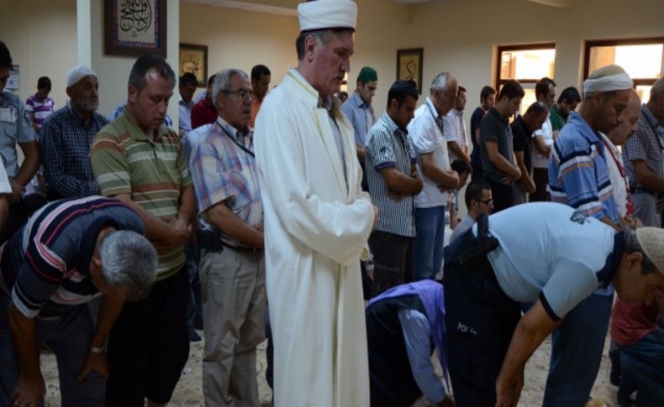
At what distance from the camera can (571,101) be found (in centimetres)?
589

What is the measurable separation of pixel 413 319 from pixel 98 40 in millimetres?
2576

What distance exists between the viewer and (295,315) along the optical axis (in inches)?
63.2

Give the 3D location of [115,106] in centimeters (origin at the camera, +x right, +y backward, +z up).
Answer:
(-132, -382, 59)

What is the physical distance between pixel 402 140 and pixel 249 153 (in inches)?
50.3

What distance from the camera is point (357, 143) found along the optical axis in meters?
4.61

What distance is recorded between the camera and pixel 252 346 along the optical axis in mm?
2480

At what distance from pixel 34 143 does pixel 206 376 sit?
1.59 m

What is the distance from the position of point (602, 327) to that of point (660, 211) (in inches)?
66.8

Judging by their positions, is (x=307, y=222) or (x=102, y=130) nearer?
(x=307, y=222)

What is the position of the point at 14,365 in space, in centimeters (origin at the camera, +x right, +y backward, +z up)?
(-96, -191, -49)

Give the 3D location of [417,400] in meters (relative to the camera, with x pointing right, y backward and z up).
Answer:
(0.38, -2.80, -0.88)

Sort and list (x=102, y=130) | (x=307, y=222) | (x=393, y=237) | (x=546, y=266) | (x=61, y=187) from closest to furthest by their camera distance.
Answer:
(x=307, y=222) → (x=546, y=266) → (x=102, y=130) → (x=61, y=187) → (x=393, y=237)

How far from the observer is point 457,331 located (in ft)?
6.86

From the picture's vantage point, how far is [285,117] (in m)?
1.63

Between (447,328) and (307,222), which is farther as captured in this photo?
(447,328)

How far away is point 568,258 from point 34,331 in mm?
1551

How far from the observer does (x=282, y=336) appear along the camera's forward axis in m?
1.62

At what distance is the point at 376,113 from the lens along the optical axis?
1022 cm

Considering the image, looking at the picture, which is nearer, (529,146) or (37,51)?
(529,146)

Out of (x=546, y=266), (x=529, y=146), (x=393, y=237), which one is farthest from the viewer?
(x=529, y=146)

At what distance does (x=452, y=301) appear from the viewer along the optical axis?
2104mm

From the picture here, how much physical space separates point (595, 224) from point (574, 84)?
20.9 ft
